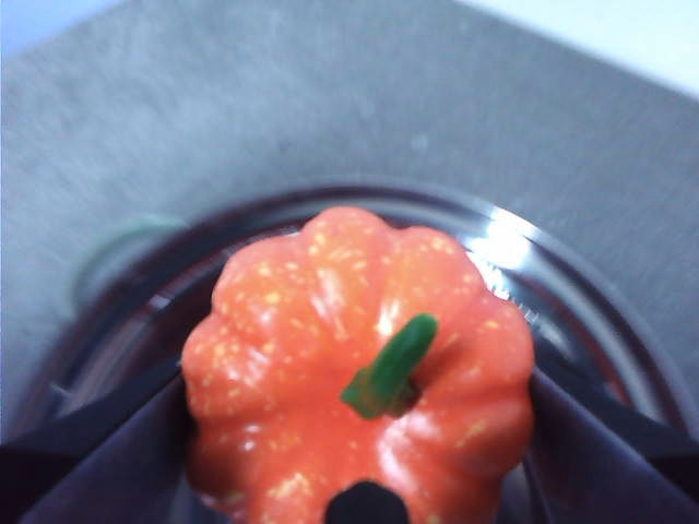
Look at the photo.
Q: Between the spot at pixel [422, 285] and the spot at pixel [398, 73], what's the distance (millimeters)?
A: Close to 442 millimetres.
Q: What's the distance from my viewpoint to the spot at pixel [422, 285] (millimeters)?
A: Roughly 93 millimetres.
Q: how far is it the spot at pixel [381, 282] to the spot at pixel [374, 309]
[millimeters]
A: I'd say 6 millimetres.
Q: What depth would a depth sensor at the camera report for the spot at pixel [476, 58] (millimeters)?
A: The camera is 496 millimetres from the spot at pixel [476, 58].
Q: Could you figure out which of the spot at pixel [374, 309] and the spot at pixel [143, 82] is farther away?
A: the spot at pixel [143, 82]
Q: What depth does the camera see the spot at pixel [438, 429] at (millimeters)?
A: 85 millimetres or so.
